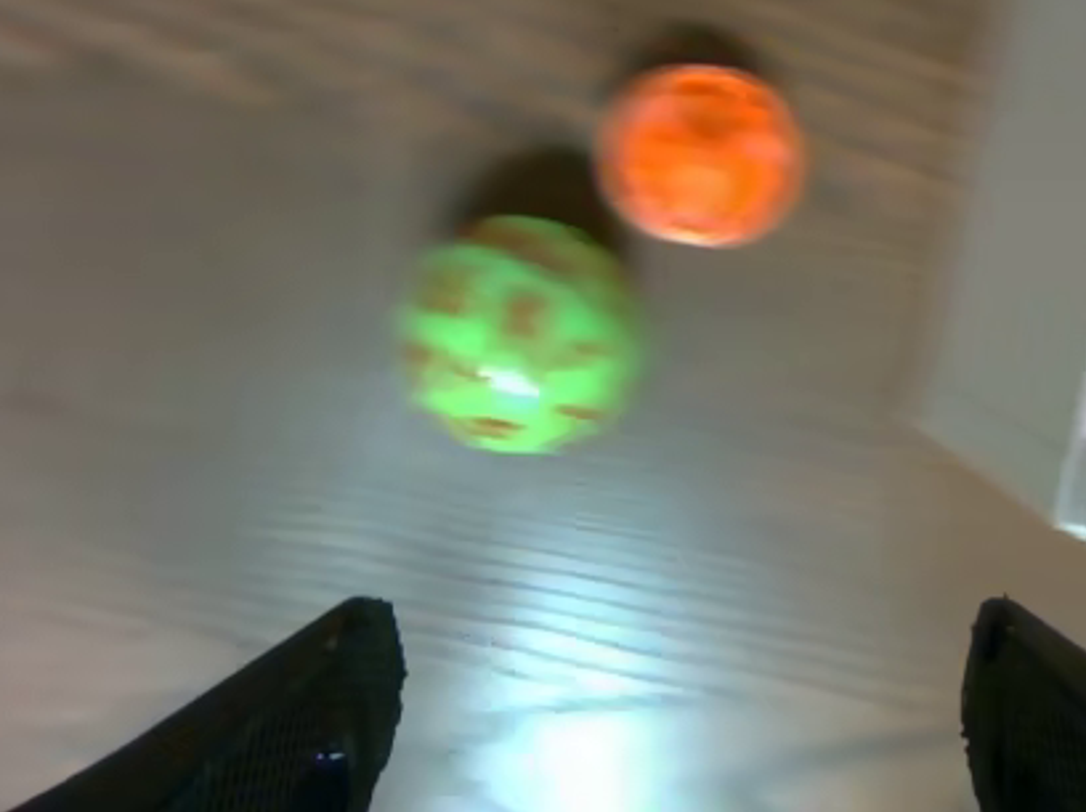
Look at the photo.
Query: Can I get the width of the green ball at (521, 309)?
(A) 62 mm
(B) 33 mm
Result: (A)
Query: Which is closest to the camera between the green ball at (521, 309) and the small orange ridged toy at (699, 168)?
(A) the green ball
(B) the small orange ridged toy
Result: (A)
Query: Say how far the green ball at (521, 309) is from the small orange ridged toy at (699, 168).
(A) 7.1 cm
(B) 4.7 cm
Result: (A)
